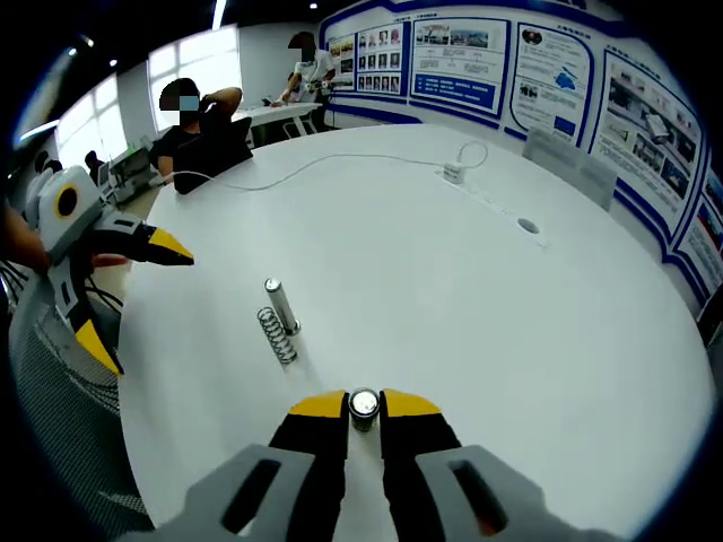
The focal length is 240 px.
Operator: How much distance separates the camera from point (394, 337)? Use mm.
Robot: Roughly 191 millimetres.
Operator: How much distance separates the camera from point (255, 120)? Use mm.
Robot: Roughly 1489 millimetres.
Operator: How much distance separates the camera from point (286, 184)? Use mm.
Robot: Roughly 389 millimetres.
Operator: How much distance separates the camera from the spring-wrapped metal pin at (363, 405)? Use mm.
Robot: Roughly 105 millimetres.
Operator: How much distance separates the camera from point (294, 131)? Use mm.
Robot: Roughly 1863 millimetres.
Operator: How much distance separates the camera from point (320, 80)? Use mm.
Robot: Roughly 1746 millimetres.
